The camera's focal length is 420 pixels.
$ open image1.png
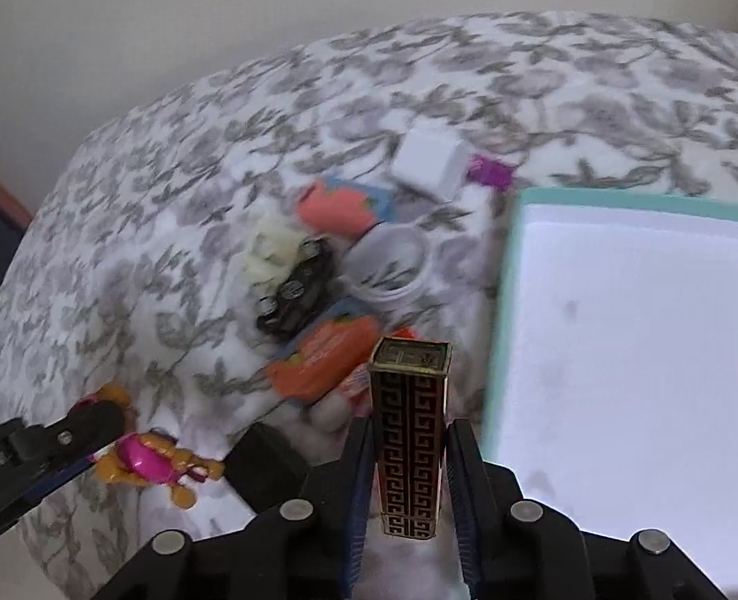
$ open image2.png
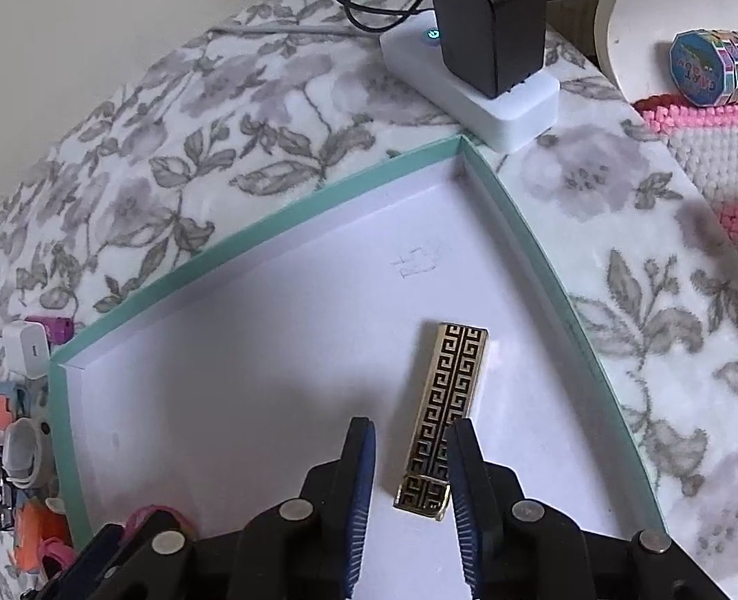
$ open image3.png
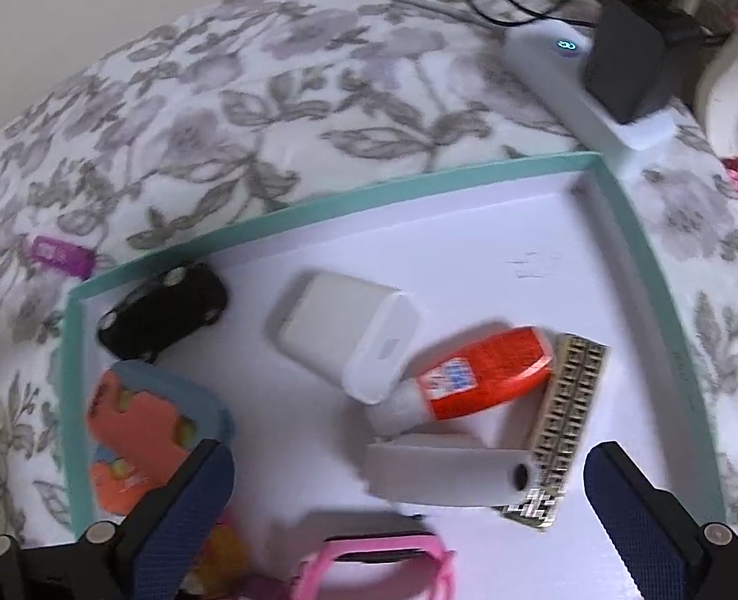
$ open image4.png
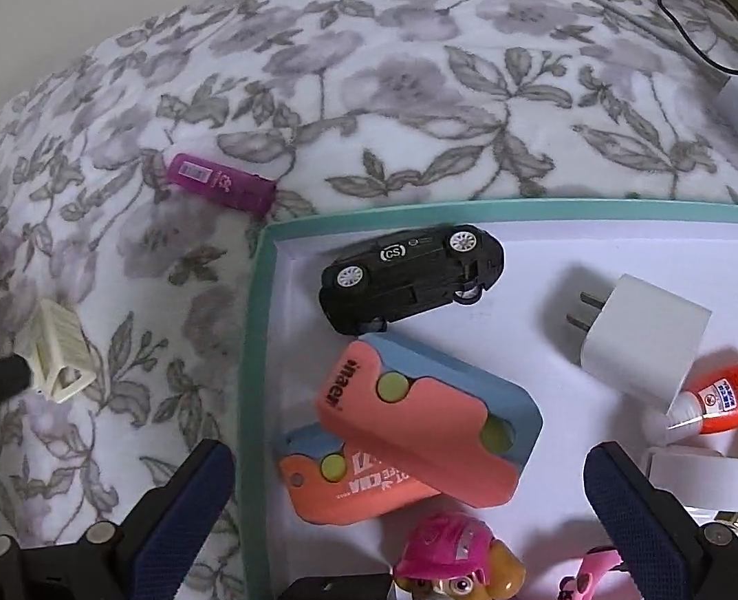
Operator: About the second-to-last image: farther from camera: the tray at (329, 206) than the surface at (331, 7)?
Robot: no
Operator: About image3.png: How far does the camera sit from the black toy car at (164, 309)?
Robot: 0.183 meters
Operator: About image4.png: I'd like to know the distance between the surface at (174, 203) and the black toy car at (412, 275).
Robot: 0.161 meters
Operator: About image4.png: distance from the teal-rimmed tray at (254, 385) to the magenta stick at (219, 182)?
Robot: 0.118 meters
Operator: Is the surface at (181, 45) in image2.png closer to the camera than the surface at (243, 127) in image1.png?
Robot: yes
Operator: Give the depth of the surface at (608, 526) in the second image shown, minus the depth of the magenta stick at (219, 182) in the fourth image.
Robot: -0.077 meters
